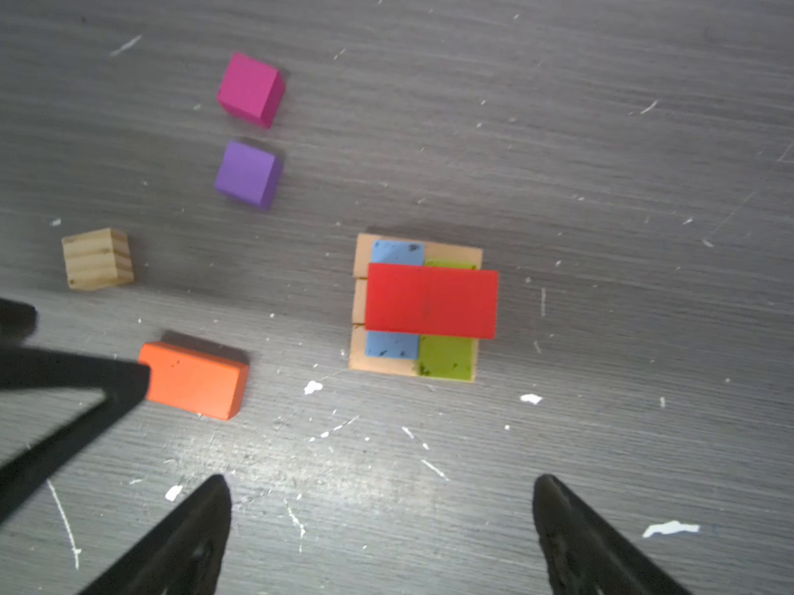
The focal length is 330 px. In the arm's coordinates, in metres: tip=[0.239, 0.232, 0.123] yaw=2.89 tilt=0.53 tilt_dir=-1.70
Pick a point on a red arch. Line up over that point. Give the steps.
Red arch: pixel (430, 301)
Spot straight below the gripper: (392, 396)
Gap right in the image ≈ 0.019 m
Gap up in the image ≈ 0.052 m
Image right, in the arm's axes = (cos(yaw), sin(yaw)) = (cos(2.89), sin(2.89)) = (-0.969, 0.249)
Image up, in the arm's axes = (-sin(yaw), cos(yaw)) = (-0.249, -0.969)
Move = gap right * image right + gap up * image up = 0.019 * (-0.969, 0.249) + 0.052 * (-0.249, -0.969) = (-0.031, -0.046) m
New position = tip + move = (0.239, 0.232) + (-0.031, -0.046) = (0.208, 0.186) m
Distance to move = sqrt((-0.031)^2 + (-0.046)^2) = 0.055 m
Lined up already (within 0.02 m)? 0.055 >= 0.02, so no
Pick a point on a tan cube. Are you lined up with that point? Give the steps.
Tan cube: pixel (98, 259)
Spot straight below the gripper: (392, 396)
Gap right in the image ≈ -0.175 m
Gap up in the image ≈ 0.079 m
Image right, in the arm's axes = (cos(yaw), sin(yaw)) = (cos(2.89), sin(2.89)) = (-0.969, 0.249)
Image up, in the arm's axes = (-sin(yaw), cos(yaw)) = (-0.249, -0.969)
Move = gap right * image right + gap up * image up = -0.175 * (-0.969, 0.249) + 0.079 * (-0.249, -0.969) = (0.150, -0.120) m
New position = tip + move = (0.239, 0.232) + (0.150, -0.120) = (0.389, 0.112) m
Distance to move = sqrt(0.150^2 + (-0.120)^2) = 0.192 m
Lined up (within 0.02 m)? 0.192 >= 0.02, so no
